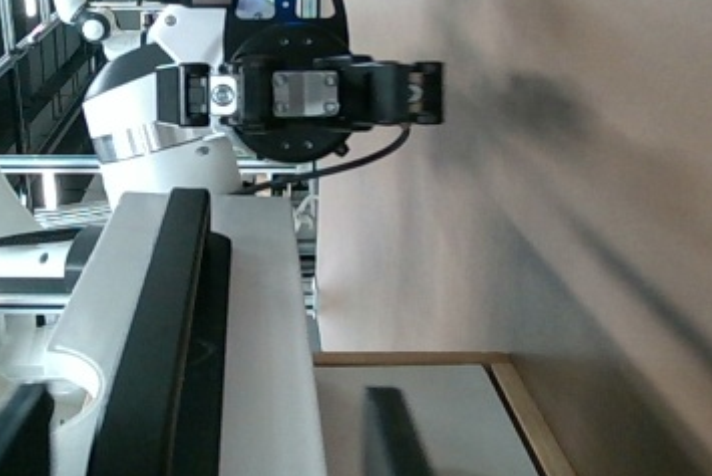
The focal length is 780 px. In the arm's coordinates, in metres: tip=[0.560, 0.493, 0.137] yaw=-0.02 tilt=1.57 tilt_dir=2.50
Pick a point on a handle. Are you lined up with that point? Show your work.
Handle: pixel (157, 398)
Spot straight below the gripper: (210, 420)
Error right in the image: about -0.006 m
Error up in the image: about 0.006 m
Image right, in the arm's axes = (cos(yaw), sin(yaw)) = (cos(-0.02), sin(-0.02)) = (1.000, -0.020)
Image up, in the arm's axes = (-sin(yaw), cos(yaw)) = (0.020, 1.000)
Move = error right * image right + error up * image up = -0.006 * (1.000, -0.020) + 0.006 * (0.020, 1.000) = (-0.006, 0.006) m
Goal = tip + move = (0.560, 0.493) + (-0.006, 0.006) = (0.554, 0.499) m
Length of the move = sqrt((-0.006)^2 + 0.006^2) = 0.008 m
Lined up (within 0.02 m)? 0.008 < 0.02, so yes
